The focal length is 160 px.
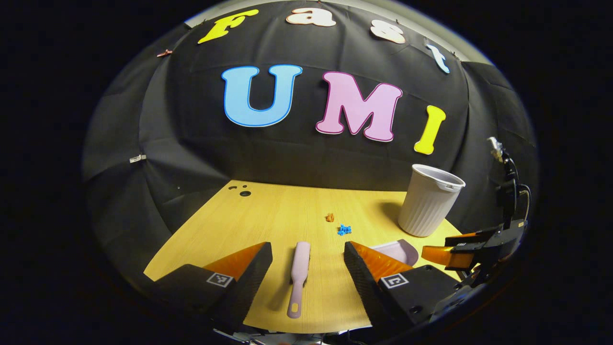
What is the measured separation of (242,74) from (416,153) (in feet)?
3.081

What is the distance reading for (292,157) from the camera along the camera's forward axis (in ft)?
2.252

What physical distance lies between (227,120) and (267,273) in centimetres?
68.5

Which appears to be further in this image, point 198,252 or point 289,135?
point 289,135

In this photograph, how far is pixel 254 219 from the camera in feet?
1.683

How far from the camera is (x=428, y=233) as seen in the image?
38.5 centimetres

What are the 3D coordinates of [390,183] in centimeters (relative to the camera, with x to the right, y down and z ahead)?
(45.5, 5.0, 73.9)

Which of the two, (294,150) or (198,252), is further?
(294,150)

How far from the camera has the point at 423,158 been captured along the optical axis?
2.123ft

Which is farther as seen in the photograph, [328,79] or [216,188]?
[216,188]

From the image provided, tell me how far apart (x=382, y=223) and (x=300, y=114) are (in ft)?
1.962

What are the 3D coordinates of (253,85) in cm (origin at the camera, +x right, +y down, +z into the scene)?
(-22.4, -43.1, 51.7)

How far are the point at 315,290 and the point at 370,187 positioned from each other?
0.654 metres

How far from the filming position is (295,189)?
2.527ft

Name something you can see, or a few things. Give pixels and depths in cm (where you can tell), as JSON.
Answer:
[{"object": "small broom", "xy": [300, 277]}, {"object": "orange scrap", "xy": [329, 217], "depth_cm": 54.5}, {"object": "garbage bin", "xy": [430, 207], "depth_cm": 35.5}, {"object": "counter", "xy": [268, 215], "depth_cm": 54.5}]

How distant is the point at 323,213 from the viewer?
587mm

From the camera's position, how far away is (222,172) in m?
0.729

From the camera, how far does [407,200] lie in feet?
1.524
